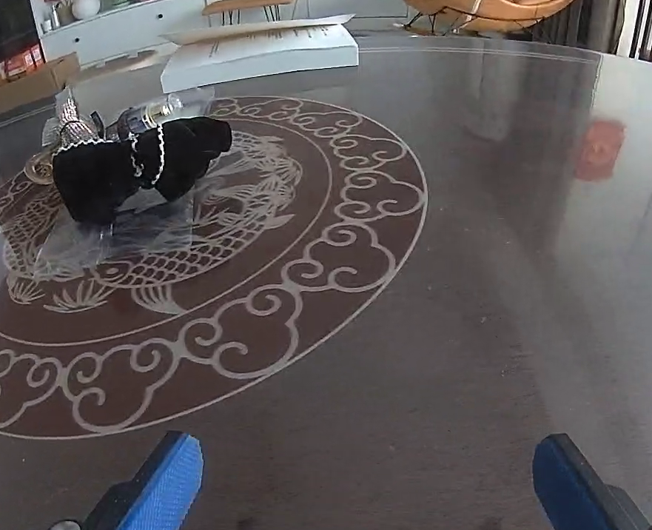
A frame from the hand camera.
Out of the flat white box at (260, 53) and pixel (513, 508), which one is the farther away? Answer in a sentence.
That would be the flat white box at (260, 53).
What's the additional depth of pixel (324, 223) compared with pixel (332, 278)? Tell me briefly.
About 1.3 inches further away.
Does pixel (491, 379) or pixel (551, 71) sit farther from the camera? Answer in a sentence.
Pixel (551, 71), it's more distant.
